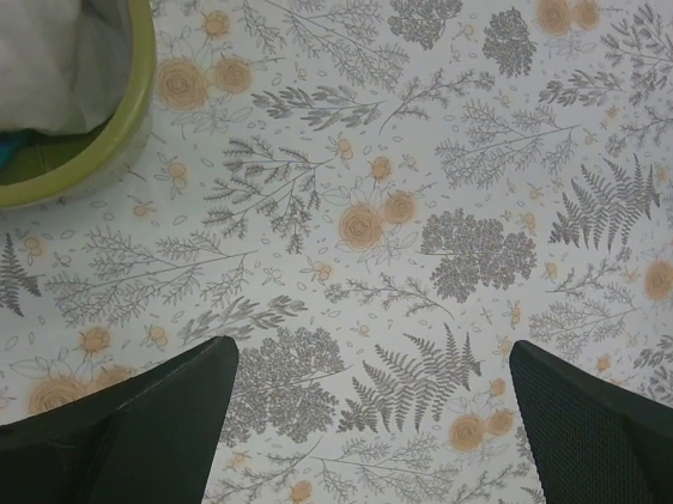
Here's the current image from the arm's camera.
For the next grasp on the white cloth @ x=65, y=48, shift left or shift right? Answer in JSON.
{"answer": "left"}
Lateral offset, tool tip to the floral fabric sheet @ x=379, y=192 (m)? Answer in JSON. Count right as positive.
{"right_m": 0.004}
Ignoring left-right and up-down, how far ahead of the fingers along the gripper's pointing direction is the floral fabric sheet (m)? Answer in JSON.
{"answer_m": 0.257}
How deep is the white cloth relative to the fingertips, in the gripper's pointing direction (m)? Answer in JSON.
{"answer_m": 0.191}
